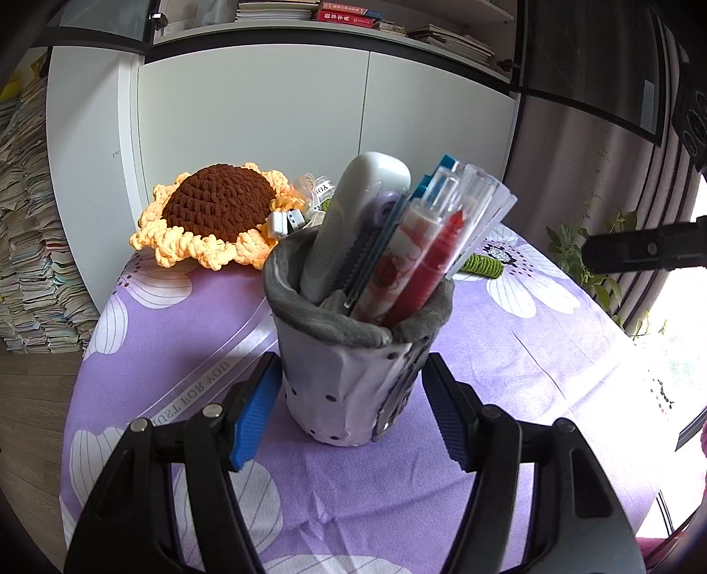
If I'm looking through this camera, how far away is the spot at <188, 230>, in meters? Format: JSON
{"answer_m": 0.221}
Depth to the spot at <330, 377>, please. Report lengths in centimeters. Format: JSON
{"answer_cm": 9.0}
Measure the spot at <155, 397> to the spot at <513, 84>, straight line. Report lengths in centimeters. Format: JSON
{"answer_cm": 108.2}
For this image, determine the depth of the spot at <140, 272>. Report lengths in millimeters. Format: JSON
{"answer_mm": 232}
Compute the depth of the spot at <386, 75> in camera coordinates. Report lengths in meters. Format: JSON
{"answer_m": 0.494}
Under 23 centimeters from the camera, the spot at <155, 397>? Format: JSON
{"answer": true}
